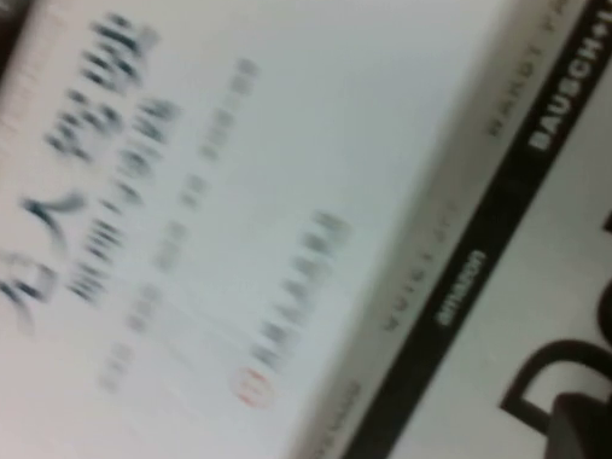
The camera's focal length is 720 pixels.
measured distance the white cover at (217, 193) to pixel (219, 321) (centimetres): 3
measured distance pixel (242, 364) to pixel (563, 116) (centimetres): 8
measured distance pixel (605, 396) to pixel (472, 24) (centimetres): 7
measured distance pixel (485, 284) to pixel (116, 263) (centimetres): 8
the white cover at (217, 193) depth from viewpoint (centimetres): 16
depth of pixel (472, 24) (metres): 0.14
